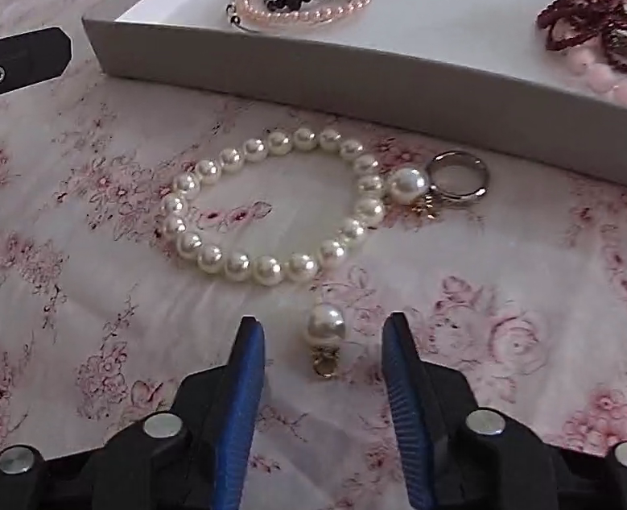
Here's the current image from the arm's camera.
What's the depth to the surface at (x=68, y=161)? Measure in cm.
Roughly 19.5 centimeters.
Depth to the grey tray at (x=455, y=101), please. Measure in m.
Roughly 0.153 meters.
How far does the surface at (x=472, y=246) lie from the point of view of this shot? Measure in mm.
Roughly 146 millimeters.
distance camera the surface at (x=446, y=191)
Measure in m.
Roughly 0.159 meters.
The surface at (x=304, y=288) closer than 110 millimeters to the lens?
No.
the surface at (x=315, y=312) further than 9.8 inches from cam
No.
